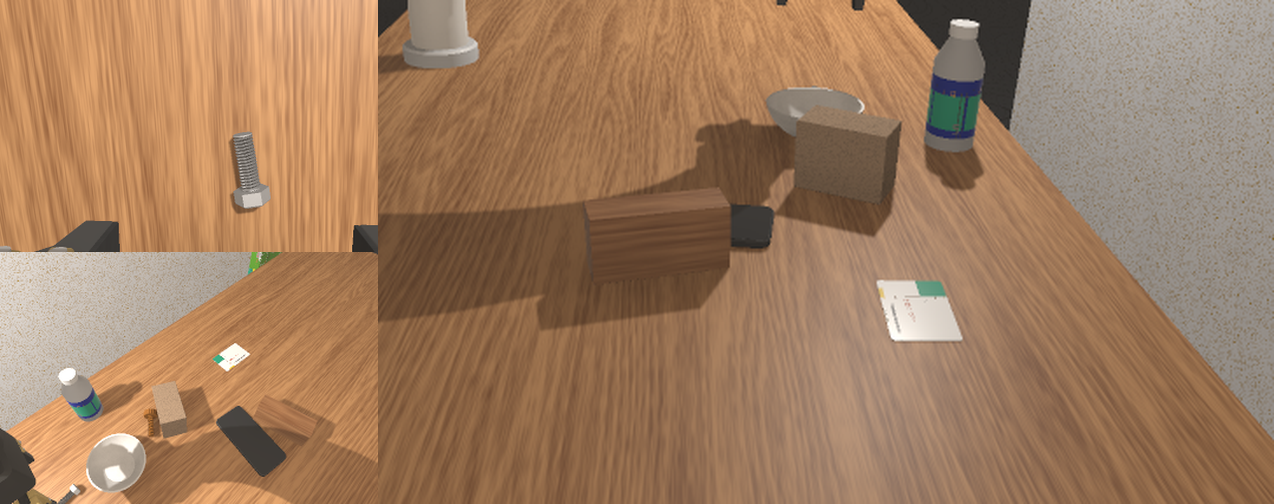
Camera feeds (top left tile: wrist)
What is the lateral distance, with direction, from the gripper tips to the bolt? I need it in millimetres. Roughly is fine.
right by 8 millimeters
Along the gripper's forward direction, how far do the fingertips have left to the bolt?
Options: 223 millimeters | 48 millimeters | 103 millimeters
103 millimeters
